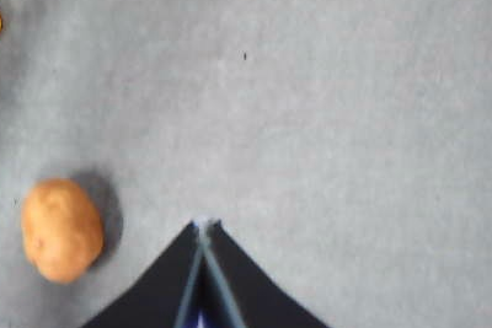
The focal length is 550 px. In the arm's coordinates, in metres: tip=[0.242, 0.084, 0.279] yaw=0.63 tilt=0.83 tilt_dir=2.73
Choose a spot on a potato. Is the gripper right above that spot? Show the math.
Potato: pixel (62, 229)
Where the gripper would land: (407, 286)
Offset right in the image ~ -0.255 m
Offset up in the image ~ 0.045 m
Image right, in the arm's axes = (cos(yaw), sin(yaw)) = (cos(0.63), sin(0.63)) = (0.808, 0.589)
Image up, in the arm's axes = (-sin(yaw), cos(yaw)) = (-0.589, 0.808)
Move = offset right * image right + offset up * image up = -0.255 * (0.808, 0.589) + 0.045 * (-0.589, 0.808) = (-0.233, -0.114) m
Target = tip + move = (0.242, 0.084) + (-0.233, -0.114) = (0.009, -0.030) m
Distance to move = sqrt((-0.233)**2 + (-0.114)**2) = 0.259 m
Lined up (within 0.02 m)? 0.259 >= 0.02, so no
